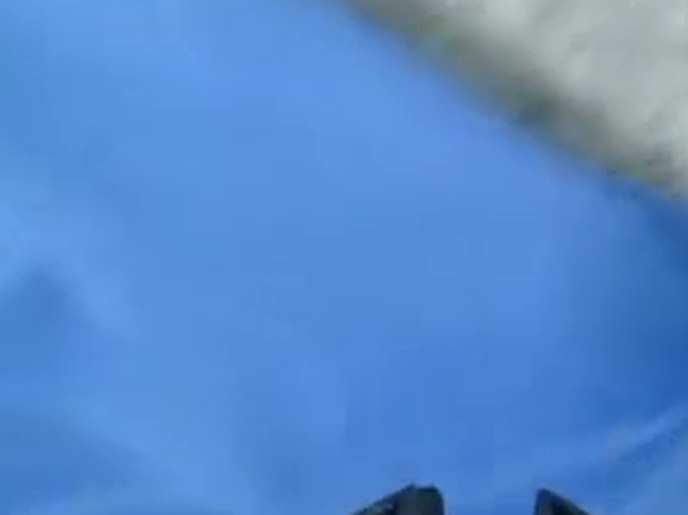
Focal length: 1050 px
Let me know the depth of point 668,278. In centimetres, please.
The camera is 17.3 centimetres from point 668,278.

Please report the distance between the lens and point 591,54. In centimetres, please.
It's 16.6 centimetres away.

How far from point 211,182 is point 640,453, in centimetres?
They're about 8.8 centimetres apart.

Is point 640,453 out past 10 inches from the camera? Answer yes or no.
No

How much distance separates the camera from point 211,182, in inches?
Around 7.0 inches.

